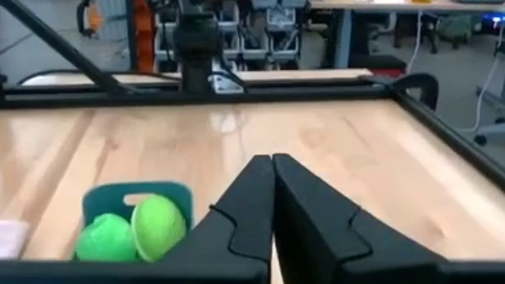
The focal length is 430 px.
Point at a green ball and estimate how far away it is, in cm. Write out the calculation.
Pixel: (107, 241)
Opposite edges: (79, 237), (132, 237)
Size in pixels = 132 - 79 = 53 px
True size ~ 4.2 cm
Depth = focal length * true size / size in pixels = 430 * 4.2 / 53 = 34.1 cm
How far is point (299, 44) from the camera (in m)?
2.26
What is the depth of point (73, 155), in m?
0.58
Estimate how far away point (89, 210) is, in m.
0.39
